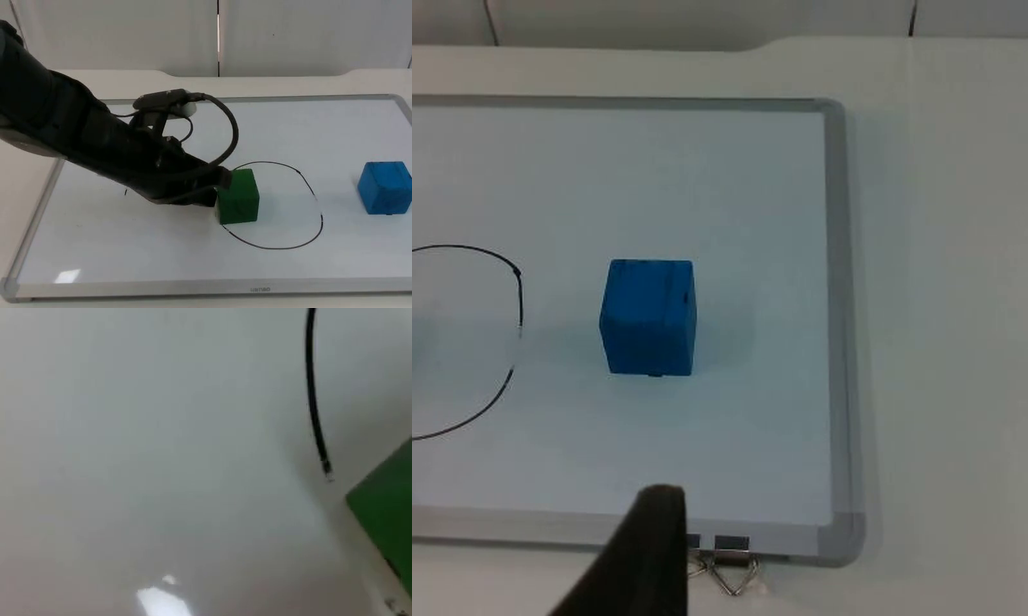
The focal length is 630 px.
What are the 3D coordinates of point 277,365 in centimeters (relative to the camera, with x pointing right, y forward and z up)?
(1.7, 15.0, 2.3)

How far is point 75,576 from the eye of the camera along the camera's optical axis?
126mm

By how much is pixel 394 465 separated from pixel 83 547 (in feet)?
0.238

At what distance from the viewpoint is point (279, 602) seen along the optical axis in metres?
0.140

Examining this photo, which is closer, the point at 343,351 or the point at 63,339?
the point at 63,339

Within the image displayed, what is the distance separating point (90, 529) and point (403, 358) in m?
0.092

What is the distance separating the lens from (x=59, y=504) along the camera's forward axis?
0.128 meters

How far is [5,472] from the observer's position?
0.125 meters

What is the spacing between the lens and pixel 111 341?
13.7cm

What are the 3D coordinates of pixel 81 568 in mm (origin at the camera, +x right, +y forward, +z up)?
(-25, 127, -21)

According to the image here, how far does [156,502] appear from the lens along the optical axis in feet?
0.441

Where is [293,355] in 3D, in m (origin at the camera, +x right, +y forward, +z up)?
(0.021, 0.152, 0.026)

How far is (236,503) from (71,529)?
0.119 feet

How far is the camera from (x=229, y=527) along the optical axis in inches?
5.48

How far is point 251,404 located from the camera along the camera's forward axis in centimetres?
14.6

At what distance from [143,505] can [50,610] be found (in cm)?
2.7

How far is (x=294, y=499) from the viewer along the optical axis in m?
0.146

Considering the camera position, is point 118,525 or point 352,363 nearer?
point 118,525
